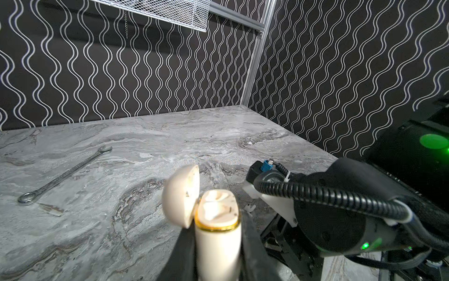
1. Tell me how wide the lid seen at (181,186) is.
about 18mm
